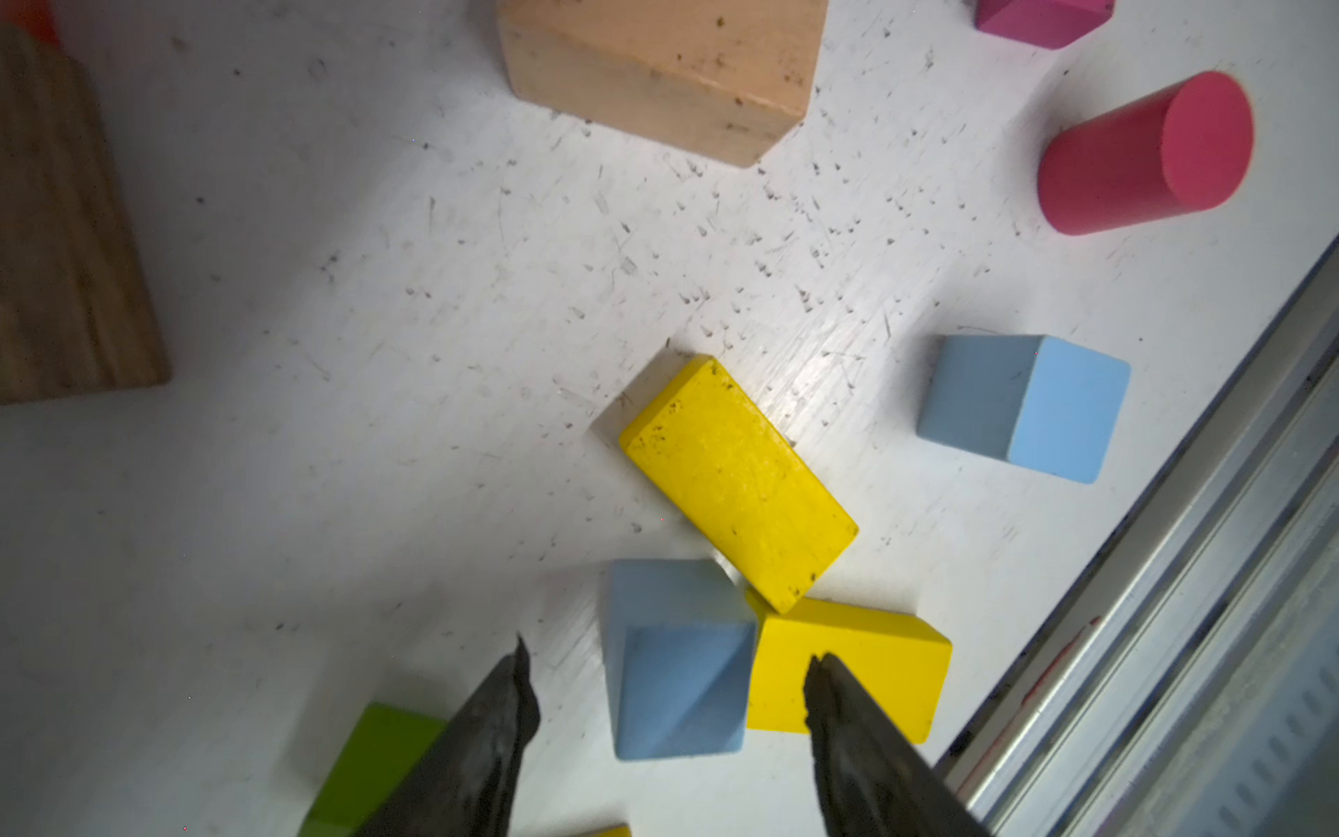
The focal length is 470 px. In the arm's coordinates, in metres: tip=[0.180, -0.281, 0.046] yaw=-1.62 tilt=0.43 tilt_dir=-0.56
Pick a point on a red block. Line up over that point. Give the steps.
Red block: at (1155, 161)
Going straight down, the gripper lands at: (660, 654)
Gap right in the picture ≈ 0.121 m
Gap up in the picture ≈ 0.102 m
Picture right, in the arm's axes = (cos(yaw), sin(yaw)) = (cos(-1.62), sin(-1.62)) = (-0.049, -0.999)
Picture up, in the arm's axes = (-sin(yaw), cos(yaw)) = (0.999, -0.049)
Move = gap right × picture right + gap up × picture up = 0.121 × (-0.049, -0.999) + 0.102 × (0.999, -0.049) = (0.096, -0.126) m
New position = tip + move = (0.180, -0.281) + (0.096, -0.126) = (0.276, -0.407) m
Distance to move = √(0.096² + (-0.126)²) = 0.158 m
Lined up before the move (within 0.02 m)? 0.158 ≥ 0.02, so no
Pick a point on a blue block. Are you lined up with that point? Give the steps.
Blue block: at (1025, 399)
Going straight down, the gripper lands at: (660, 654)
Gap right in the picture ≈ 0.088 m
Gap up in the picture ≈ 0.050 m
Picture right, in the arm's axes = (cos(yaw), sin(yaw)) = (cos(-1.62), sin(-1.62)) = (-0.049, -0.999)
Picture up, in the arm's axes = (-sin(yaw), cos(yaw)) = (0.999, -0.049)
Move = gap right × picture right + gap up × picture up = 0.088 × (-0.049, -0.999) + 0.050 × (0.999, -0.049) = (0.046, -0.090) m
New position = tip + move = (0.180, -0.281) + (0.046, -0.090) = (0.226, -0.371) m
Distance to move = √(0.046² + (-0.090)²) = 0.101 m
Lined up (within 0.02 m)? 0.101 ≥ 0.02, so no
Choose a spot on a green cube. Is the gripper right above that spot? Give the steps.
Green cube: at (392, 736)
Going straight down, the gripper lands at: (660, 654)
Gap right in the picture ≈ -0.061 m
Gap up in the picture ≈ -0.024 m
Picture right, in the arm's axes = (cos(yaw), sin(yaw)) = (cos(-1.62), sin(-1.62)) = (-0.049, -0.999)
Picture up, in the arm's axes = (-sin(yaw), cos(yaw)) = (0.999, -0.049)
Move = gap right × picture right + gap up × picture up = -0.061 × (-0.049, -0.999) + (-0.024) × (0.999, -0.049) = (-0.021, 0.062) m
New position = tip + move = (0.180, -0.281) + (-0.021, 0.062) = (0.159, -0.219) m
Distance to move = √((-0.021)² + 0.062²) = 0.065 m
Lined up (within 0.02 m)? 0.065 ≥ 0.02, so no
